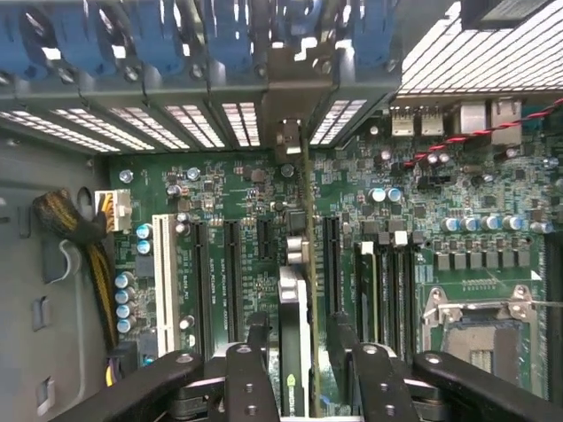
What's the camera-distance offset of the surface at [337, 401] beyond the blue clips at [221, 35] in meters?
0.123 m
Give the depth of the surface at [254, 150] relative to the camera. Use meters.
0.219 m
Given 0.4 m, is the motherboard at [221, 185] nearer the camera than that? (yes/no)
yes
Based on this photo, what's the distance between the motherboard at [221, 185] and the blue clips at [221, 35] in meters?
0.128 m
